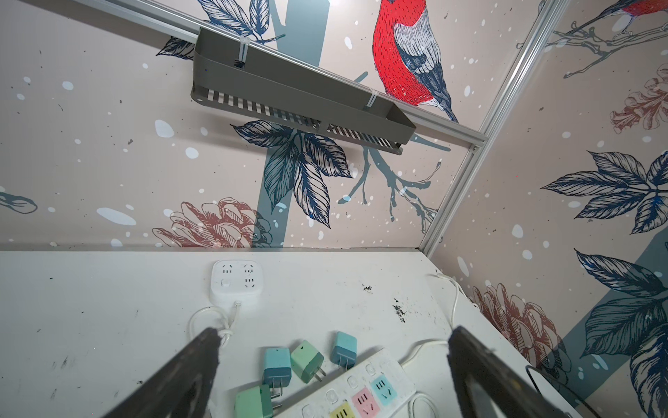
> Suppose the gripper doesn't move. Would the white power strip located at (370, 392) need to move left to come in line with it? Return JSON.
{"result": true}
> If the camera-carrying gripper advances 8 cm, do the fingertips travel past the point even with the white power strip located at (370, 392)? Return JSON.
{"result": false}
> Is the direct distance between the blue socket block located at (344, 353) and the gripper's fingertips over 80 cm? Return JSON.
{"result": false}
